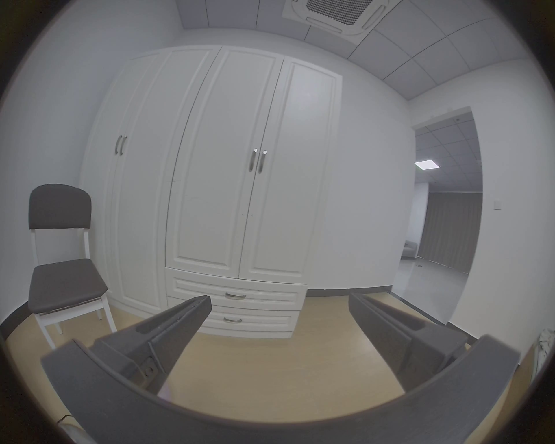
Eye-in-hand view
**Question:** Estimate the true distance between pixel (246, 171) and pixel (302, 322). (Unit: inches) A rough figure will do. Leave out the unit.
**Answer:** 46

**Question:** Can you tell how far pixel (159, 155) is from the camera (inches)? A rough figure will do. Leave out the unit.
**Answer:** 23

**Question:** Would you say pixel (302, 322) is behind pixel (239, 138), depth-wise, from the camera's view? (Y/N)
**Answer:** Y

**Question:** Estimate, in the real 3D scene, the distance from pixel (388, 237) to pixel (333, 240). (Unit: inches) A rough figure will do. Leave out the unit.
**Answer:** 33

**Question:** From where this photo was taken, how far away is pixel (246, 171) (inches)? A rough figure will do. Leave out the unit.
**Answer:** 27

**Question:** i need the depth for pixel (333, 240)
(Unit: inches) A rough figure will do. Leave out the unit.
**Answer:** 58

